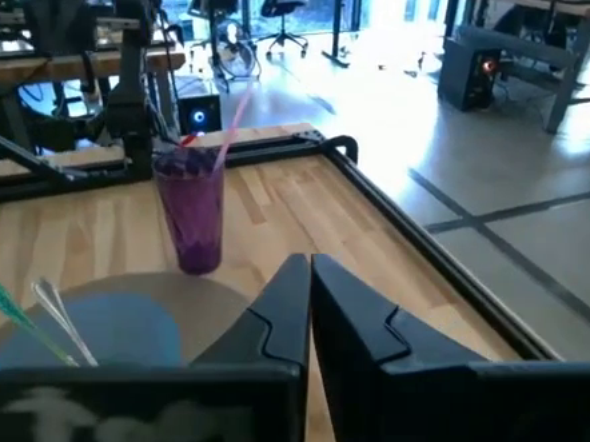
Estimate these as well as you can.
Sorting the image centre and the purple ribbed cup by x descending, which comes first, the object or the centre? Answer in JSON.
Answer: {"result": "the centre"}
Nudging the purple ribbed cup so it sits further from the image's vertical centre line means moving it which way, right or left? Answer in JSON.
Answer: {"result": "left"}
